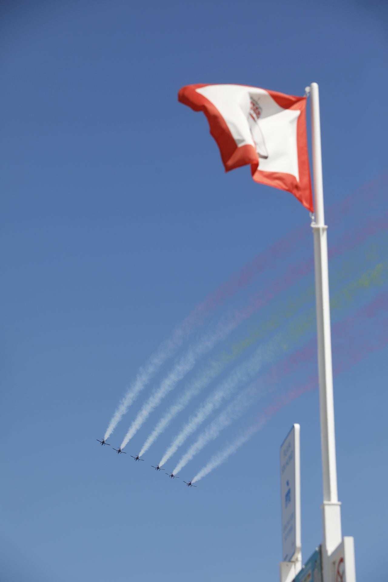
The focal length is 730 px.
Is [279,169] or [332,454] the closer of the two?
[332,454]

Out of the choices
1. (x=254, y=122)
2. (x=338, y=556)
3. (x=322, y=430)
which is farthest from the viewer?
(x=254, y=122)

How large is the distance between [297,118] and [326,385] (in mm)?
7934

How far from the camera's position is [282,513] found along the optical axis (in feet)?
67.1

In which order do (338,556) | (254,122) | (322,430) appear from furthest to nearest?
(254,122) > (322,430) > (338,556)

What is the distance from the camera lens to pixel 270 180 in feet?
64.1

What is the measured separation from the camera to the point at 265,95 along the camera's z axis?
20359mm

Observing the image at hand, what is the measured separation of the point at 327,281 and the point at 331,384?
278 centimetres

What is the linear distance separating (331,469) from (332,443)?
62 centimetres

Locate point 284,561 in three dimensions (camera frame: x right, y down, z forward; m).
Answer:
(2.43, 7.26, 19.53)

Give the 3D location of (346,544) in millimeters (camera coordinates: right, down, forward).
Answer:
(2843, 4708, 13523)

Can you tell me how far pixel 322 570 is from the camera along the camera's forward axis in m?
15.4

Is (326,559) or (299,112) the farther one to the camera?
(299,112)

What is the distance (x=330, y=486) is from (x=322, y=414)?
1.70m

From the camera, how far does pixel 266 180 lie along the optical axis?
1950 centimetres

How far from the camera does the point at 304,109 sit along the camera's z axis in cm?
2086

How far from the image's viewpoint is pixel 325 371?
17.5 meters

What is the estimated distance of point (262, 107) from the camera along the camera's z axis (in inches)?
803

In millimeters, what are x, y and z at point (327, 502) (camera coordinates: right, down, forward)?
(2936, 4648, 15992)

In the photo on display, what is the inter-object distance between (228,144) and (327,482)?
9051mm

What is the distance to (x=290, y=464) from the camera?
19.5 metres

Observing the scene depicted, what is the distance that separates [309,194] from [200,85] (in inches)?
173

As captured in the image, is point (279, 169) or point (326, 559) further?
point (279, 169)
